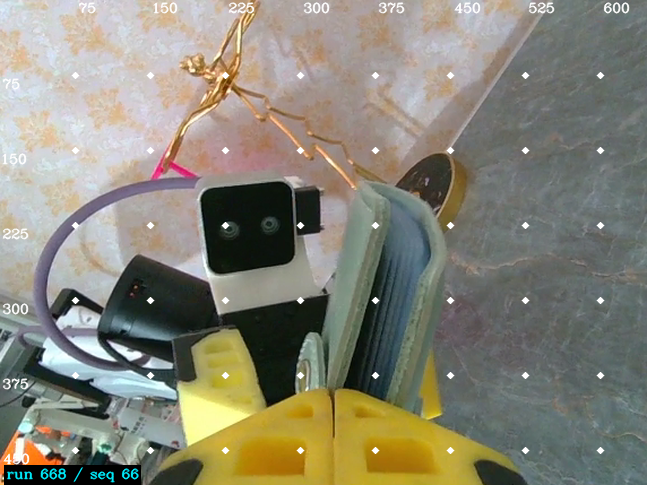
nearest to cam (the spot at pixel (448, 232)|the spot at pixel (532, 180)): the spot at pixel (532, 180)
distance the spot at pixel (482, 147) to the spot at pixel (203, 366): 470 mm
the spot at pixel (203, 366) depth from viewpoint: 151 mm
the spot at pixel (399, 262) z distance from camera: 87 mm
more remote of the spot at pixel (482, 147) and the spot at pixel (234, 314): the spot at pixel (482, 147)
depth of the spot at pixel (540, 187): 409 mm
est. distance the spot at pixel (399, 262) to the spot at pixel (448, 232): 437 mm
